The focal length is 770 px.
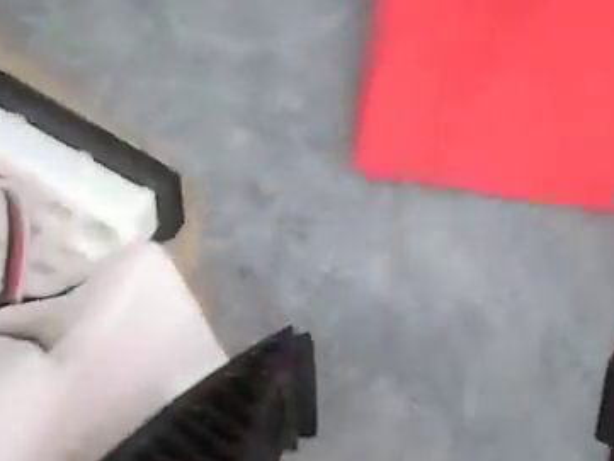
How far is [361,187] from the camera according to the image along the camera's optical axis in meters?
0.169

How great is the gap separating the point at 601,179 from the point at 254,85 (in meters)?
0.076

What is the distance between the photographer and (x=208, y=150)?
170 millimetres

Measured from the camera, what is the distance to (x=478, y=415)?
0.194m

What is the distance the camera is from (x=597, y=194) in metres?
0.163

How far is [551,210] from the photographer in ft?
0.545

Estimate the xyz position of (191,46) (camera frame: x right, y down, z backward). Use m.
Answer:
(-0.023, -0.037, -0.160)

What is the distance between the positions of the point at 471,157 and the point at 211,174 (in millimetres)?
57

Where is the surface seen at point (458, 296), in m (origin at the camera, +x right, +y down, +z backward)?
(0.035, 0.016, -0.179)

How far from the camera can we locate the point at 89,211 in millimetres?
163

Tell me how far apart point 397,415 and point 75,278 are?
8.6 centimetres

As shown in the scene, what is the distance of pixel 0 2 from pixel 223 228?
64mm

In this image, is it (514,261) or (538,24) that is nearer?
(538,24)

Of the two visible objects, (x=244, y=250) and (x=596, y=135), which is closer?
(x=596, y=135)

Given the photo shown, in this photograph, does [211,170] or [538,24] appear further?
[211,170]

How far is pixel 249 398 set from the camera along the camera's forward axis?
0.113 metres

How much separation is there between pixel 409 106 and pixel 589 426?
0.313 ft

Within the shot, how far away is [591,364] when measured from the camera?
18.2 cm

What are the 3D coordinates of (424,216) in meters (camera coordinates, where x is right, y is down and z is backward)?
(0.026, -0.003, -0.171)

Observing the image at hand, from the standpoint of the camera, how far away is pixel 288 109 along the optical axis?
16.3cm
